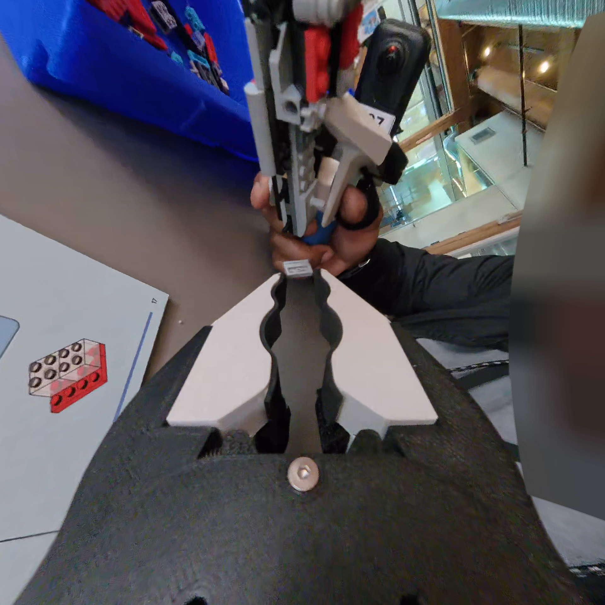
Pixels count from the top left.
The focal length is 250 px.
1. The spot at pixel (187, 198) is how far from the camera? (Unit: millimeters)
Close to 177 millimeters.
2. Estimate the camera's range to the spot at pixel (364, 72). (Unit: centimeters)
Maybe 20.3 centimeters.
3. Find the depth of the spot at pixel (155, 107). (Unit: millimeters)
The camera is 132 millimeters from the spot at pixel (155, 107).
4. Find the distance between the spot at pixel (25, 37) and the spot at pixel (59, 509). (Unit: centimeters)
Around 17.7 centimeters.
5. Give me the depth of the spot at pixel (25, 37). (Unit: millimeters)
The spot at pixel (25, 37) sits about 102 millimeters away.
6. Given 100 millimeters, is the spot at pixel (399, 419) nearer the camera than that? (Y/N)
Y
